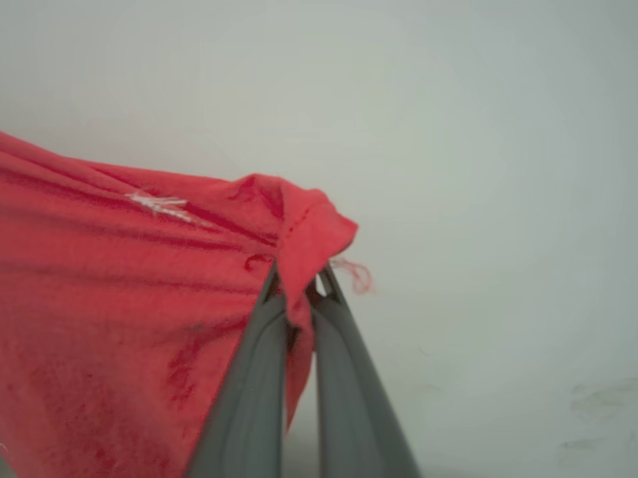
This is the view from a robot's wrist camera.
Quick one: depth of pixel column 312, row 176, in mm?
293 mm

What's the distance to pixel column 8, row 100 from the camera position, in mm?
273 mm

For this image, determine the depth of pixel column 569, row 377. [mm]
370 mm

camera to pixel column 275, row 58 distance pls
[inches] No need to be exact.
11 in

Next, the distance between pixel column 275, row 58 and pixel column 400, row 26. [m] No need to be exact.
0.11 m

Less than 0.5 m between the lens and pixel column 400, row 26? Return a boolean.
true

